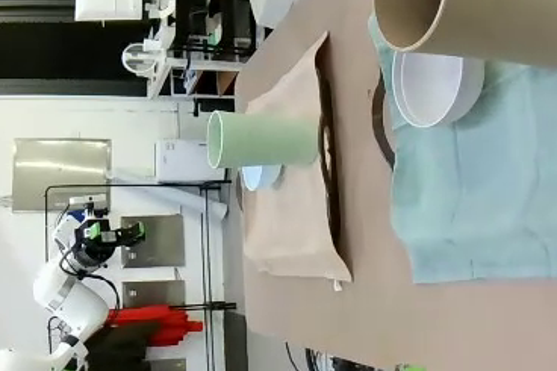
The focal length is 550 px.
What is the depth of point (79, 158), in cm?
412.3
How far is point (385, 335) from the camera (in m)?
0.66
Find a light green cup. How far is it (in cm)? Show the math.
Position in the image: (259, 138)
Opposite edges: (262, 114), (262, 164)
Span in the image = 164 - 114 = 50 px
Actual span ≈ 7.6 cm
Depth = focal length * actual span / span in the image = 550 * 7.6 / 50 = 83.6 cm
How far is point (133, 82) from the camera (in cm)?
426.2
